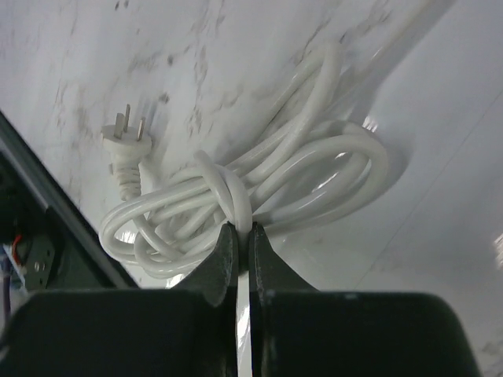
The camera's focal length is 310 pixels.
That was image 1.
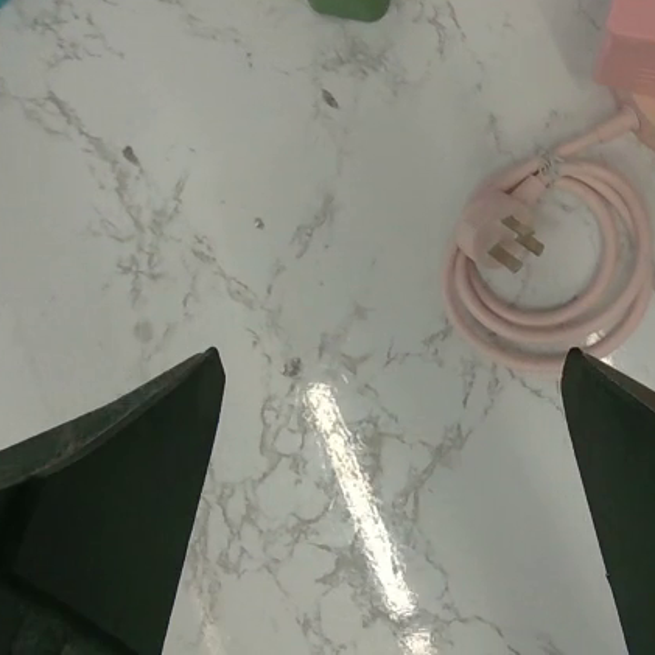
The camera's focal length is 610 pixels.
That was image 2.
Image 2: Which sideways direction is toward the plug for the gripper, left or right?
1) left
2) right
2)

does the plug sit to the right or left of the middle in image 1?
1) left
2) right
1)

